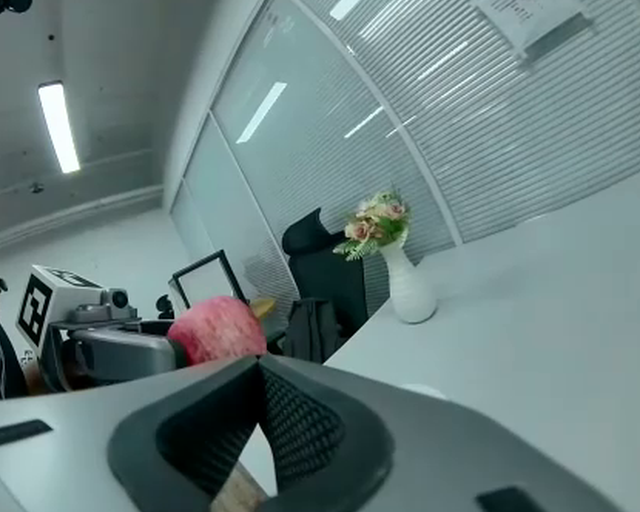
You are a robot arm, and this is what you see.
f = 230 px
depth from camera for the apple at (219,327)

It's about 0.15 metres away.

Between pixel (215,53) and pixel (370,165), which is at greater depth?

Pixel (215,53) is further away.

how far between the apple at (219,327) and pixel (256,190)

Around 1.70 metres.

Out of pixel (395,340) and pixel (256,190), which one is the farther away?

Pixel (256,190) is farther.

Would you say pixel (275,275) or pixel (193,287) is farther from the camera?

Pixel (275,275) is the farther one.

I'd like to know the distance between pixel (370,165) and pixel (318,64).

roughly 0.61 metres

